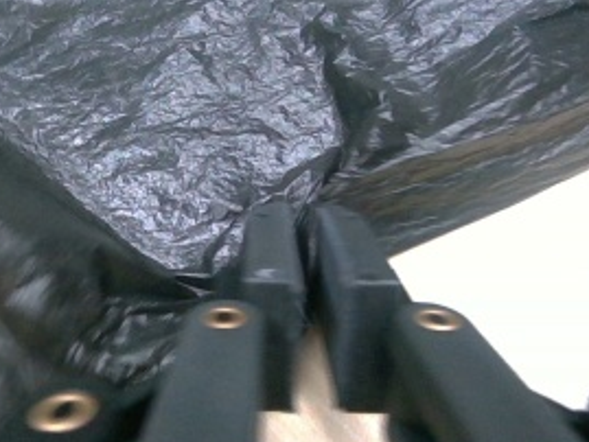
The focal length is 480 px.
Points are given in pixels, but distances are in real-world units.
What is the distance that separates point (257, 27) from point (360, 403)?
12.6 cm

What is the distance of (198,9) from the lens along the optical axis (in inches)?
6.32

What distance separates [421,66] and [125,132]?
0.09 meters

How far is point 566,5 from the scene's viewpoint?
0.17 meters

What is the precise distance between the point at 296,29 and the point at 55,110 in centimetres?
8.1

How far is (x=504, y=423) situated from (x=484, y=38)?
13.4 cm

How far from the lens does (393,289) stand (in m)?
0.08

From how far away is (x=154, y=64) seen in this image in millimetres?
147

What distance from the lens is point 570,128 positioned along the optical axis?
0.440 feet

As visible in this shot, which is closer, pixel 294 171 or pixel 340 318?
pixel 340 318

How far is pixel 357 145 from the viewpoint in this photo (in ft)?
0.41

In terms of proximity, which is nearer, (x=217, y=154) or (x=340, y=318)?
(x=340, y=318)

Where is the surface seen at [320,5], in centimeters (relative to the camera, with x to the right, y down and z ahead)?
(0.9, -7.4, 16.2)

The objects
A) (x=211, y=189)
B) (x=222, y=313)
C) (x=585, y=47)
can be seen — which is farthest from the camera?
(x=585, y=47)

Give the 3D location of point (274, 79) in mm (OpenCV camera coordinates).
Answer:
(-6, -43, 143)

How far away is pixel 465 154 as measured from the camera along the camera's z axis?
12.4 centimetres

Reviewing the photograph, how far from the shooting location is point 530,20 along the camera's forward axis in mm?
160

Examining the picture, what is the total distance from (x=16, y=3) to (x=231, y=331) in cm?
15.6

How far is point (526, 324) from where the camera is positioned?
0.12 m

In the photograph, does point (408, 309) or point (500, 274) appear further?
point (500, 274)

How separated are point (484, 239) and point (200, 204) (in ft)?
0.23

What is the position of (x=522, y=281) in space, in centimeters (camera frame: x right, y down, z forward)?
(5.9, 1.6, 12.9)

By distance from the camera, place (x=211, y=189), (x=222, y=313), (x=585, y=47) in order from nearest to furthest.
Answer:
(x=222, y=313) → (x=211, y=189) → (x=585, y=47)
